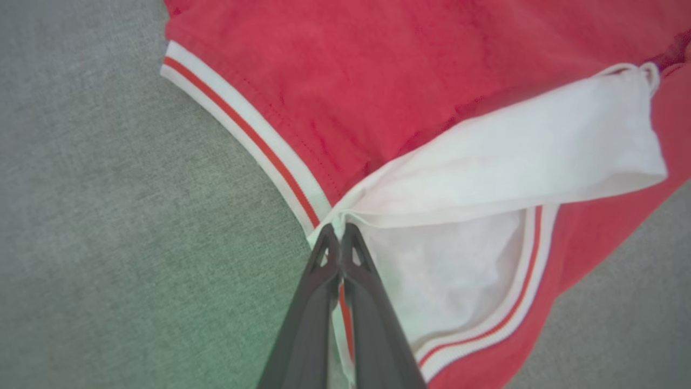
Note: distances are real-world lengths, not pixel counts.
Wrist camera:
The Euclidean distance from pixel <588, 116> to pixel <460, 275> measures 10 cm.
In this image, the depth of pixel <313, 80> is roughly 12 cm.
From the viewpoint of this photo, pixel <139, 199> is 11 cm away.
Along the optical axis, pixel <595, 334> is offset behind pixel <460, 275> by 2 cm.
